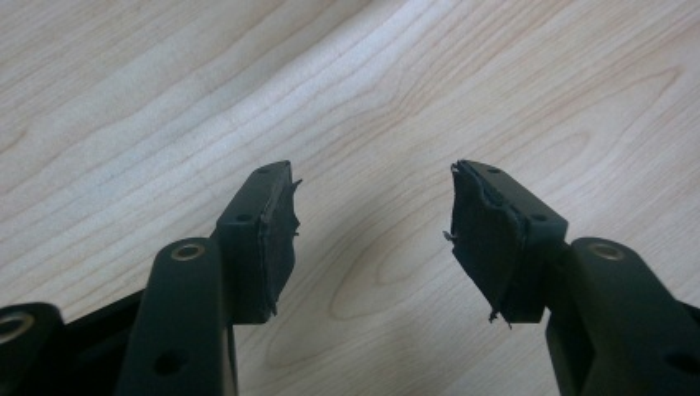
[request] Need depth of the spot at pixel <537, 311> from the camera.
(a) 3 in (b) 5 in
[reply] a
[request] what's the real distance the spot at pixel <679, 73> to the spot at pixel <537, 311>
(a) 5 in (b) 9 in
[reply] a
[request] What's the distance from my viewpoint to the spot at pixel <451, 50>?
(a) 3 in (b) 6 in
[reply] b
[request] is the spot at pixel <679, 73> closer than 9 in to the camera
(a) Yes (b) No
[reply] a
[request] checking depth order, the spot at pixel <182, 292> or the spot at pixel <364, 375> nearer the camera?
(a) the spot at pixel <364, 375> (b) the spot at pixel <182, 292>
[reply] b
